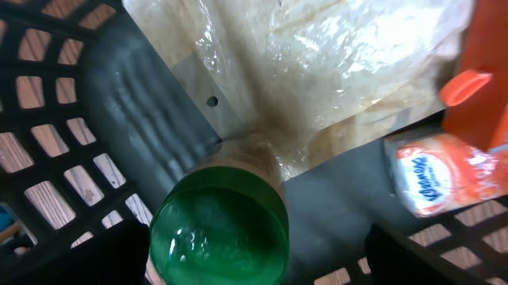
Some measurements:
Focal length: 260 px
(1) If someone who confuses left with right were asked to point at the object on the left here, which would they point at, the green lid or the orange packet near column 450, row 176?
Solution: the orange packet
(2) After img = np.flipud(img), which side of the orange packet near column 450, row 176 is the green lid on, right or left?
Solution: left
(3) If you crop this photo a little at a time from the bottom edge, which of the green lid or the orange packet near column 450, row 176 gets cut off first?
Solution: the green lid
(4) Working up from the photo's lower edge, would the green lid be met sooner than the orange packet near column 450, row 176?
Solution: yes
